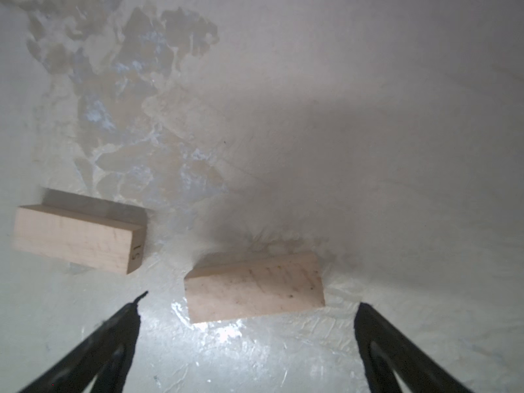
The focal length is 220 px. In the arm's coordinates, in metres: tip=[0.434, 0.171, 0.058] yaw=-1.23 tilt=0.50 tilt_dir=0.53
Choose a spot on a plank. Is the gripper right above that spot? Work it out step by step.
Plank: pixel (273, 285)
Spot straight below the gripper: (249, 294)
Gap right in the picture: about 0.013 m
Gap up in the picture: about 0.005 m
Picture right, in the arm's axes = (cos(yaw), sin(yaw)) = (cos(-1.23), sin(-1.23)) = (0.334, -0.942)
Picture up, in the arm's axes = (-sin(yaw), cos(yaw)) = (0.942, 0.334)
Move = gap right * picture right + gap up * picture up = 0.013 * (0.334, -0.942) + 0.005 * (0.942, 0.334) = (0.009, -0.011) m
Goal = tip + move = (0.434, 0.171) + (0.009, -0.011) = (0.443, 0.160) m
Length of the move = sqrt(0.009^2 + (-0.011)^2) = 0.014 m
Lined up (within 0.02 m)? 0.014 < 0.02, so yes
